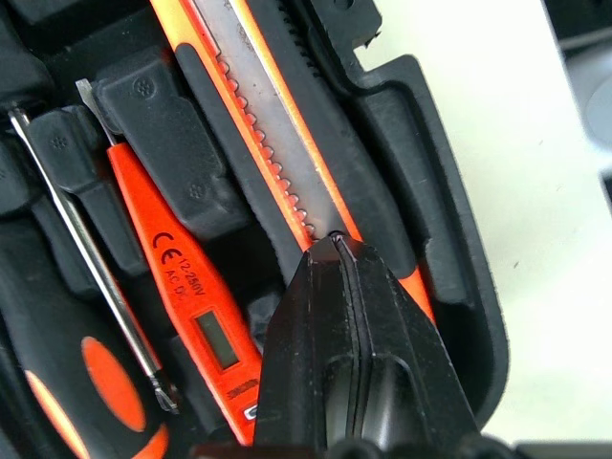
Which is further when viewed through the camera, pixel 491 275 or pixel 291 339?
pixel 491 275

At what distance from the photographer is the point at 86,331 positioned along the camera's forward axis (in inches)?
3.92

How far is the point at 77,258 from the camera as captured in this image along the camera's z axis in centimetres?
9.9

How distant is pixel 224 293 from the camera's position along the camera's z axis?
0.326 feet

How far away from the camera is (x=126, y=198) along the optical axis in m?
0.095

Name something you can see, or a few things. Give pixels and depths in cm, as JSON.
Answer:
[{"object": "black tool case", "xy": [449, 239], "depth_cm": 9.4}, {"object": "utility knife", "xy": [276, 162], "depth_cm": 9.7}]

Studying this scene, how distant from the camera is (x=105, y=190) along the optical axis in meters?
0.094

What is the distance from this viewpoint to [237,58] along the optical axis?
3.62 inches

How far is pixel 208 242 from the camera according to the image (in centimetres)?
10.1

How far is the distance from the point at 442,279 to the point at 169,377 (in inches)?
3.15

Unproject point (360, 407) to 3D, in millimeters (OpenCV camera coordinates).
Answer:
(9, 30, 64)

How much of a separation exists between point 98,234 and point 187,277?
2.7 centimetres

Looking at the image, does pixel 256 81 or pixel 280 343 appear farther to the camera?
pixel 256 81

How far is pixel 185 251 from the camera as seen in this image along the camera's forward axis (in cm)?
9.7

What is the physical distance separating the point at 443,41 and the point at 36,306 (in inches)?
4.88

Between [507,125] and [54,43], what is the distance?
12.2cm

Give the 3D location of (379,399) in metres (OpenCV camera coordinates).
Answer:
(0.012, 0.028, 0.063)
